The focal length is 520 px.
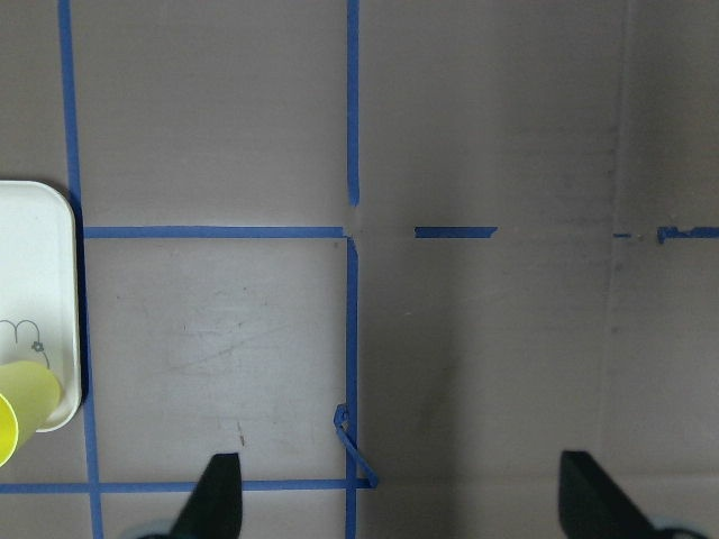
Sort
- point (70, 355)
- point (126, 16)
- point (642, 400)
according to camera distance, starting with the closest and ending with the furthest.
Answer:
point (126, 16) → point (70, 355) → point (642, 400)

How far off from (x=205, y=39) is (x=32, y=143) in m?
0.171

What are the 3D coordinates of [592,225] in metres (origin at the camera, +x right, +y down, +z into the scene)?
(0.207, -0.040, 0.471)

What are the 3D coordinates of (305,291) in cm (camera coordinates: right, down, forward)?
(-5.3, 2.0, 46.7)

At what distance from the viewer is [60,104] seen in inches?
17.17

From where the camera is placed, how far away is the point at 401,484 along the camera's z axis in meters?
0.496

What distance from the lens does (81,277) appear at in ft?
1.498

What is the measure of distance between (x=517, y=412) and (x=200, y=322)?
0.306 metres

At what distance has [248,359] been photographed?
1.552 ft

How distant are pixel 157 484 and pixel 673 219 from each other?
53.6 cm

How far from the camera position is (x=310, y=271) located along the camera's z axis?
46.5 cm

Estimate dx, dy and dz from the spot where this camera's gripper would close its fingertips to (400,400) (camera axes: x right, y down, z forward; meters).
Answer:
(0.022, 0.064, 0.324)

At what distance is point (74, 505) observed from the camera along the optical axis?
1.588ft

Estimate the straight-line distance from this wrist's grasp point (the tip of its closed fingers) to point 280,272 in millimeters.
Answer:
320

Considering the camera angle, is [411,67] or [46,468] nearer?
[411,67]

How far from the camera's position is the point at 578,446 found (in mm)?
499

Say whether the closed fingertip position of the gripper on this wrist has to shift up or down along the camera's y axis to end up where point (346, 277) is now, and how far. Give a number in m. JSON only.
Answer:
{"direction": "up", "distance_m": 0.050}

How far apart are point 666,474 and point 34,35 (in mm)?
699

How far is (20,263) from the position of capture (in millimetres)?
449

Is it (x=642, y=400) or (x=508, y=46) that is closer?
(x=508, y=46)

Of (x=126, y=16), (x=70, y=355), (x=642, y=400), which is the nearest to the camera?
(x=126, y=16)

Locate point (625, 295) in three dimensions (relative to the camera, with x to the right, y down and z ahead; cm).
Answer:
(24.2, 2.5, 48.1)

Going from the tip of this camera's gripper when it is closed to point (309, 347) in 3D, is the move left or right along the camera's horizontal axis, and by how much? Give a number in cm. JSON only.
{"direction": "left", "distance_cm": 6.2}

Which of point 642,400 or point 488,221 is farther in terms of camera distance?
point 642,400

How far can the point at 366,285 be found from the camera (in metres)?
0.469

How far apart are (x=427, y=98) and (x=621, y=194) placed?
19.6 cm

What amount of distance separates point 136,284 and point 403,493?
0.315 m
